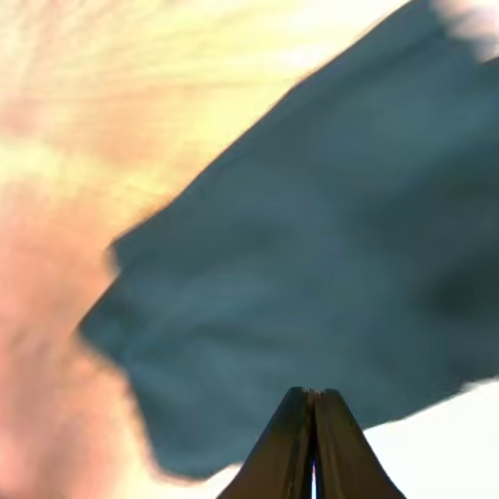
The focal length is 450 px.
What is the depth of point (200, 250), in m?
0.290
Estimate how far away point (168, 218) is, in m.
0.299
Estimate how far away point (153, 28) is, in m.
0.283
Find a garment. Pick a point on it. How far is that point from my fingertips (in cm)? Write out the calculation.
Where the fingertips would meet: pixel (311, 413), depth ≈ 9.5 cm
Garment: pixel (413, 244), depth ≈ 23.2 cm
Forward = object depth - fingertip depth = 23.2 - 9.5 = 13.7 cm
Right of the fingertips ≈ 5.3 cm
Down from the fingertips ≈ -3.6 cm
Straight-line distance = √(forward² + right² + down²) = √(13.7² + 5.3² + (-3.6)²) = 15.1 cm
